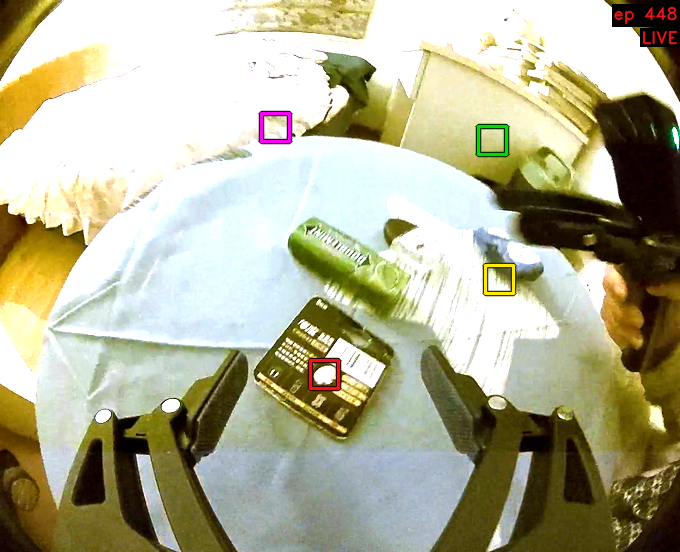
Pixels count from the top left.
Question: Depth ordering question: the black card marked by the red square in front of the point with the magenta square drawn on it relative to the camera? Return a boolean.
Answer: True

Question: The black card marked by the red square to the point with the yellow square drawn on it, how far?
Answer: 183mm

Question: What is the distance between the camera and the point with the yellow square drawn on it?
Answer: 208mm

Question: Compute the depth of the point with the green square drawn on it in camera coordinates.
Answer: 565mm

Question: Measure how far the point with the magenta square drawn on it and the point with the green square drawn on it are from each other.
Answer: 594mm

